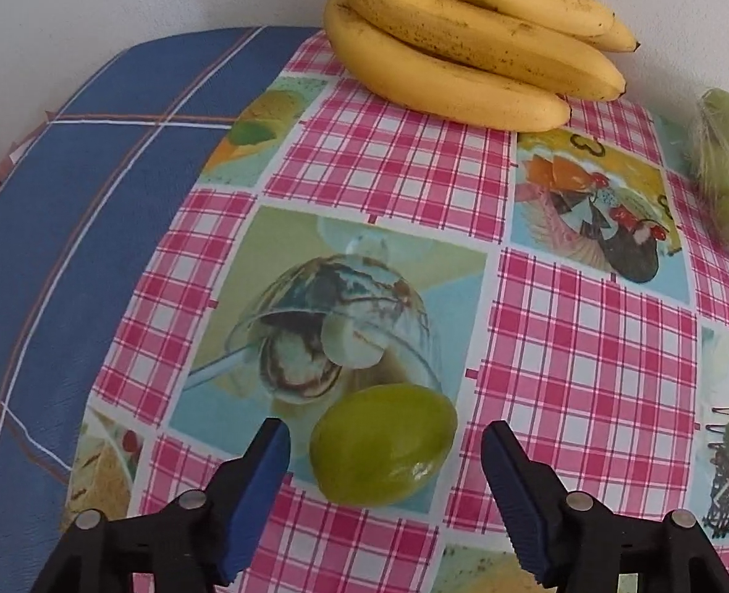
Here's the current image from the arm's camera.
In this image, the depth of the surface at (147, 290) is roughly 0.17 metres.
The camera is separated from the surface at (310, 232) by 0.17 metres.
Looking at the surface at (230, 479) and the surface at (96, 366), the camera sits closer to the surface at (230, 479).
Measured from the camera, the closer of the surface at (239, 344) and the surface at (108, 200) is the surface at (239, 344).
